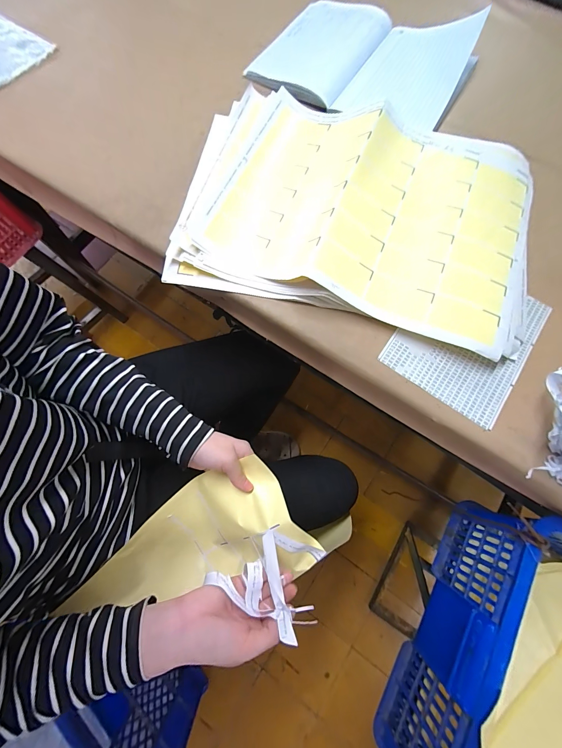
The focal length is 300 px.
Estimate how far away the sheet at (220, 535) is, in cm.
38.5
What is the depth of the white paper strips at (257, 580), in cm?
34.7
